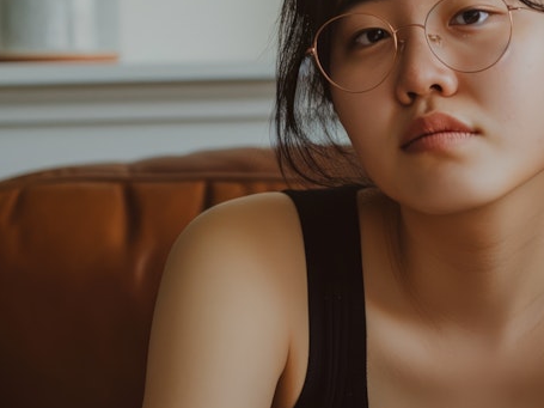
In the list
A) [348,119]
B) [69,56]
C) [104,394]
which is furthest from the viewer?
[69,56]

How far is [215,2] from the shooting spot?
7.29 ft

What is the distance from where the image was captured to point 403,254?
1298 millimetres

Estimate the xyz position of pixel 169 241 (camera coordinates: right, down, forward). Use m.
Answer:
(-0.12, 0.04, 1.61)

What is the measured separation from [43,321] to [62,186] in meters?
0.19

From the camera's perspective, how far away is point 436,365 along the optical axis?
1272 mm

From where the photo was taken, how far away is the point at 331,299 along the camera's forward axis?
125cm

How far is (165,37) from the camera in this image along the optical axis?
88.0 inches

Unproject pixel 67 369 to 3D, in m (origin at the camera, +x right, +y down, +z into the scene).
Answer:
(-0.23, 0.19, 1.57)

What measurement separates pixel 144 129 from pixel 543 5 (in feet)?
3.28

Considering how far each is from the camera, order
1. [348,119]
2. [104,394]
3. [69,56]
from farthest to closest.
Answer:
[69,56] > [104,394] > [348,119]

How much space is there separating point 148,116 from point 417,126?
99 centimetres

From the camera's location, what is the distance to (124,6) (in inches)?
88.3

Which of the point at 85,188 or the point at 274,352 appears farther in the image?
the point at 85,188

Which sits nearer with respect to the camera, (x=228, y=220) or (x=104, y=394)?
(x=228, y=220)

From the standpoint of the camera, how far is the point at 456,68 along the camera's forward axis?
3.58 ft

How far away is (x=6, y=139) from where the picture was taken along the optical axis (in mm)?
2061

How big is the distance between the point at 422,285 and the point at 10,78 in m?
0.89

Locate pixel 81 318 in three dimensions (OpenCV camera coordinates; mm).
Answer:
(-219, 135, 1580)

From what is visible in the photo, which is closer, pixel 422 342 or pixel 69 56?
pixel 422 342

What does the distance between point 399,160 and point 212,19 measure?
3.81 ft

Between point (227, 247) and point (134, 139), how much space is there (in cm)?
87

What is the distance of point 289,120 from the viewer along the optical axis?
4.59ft
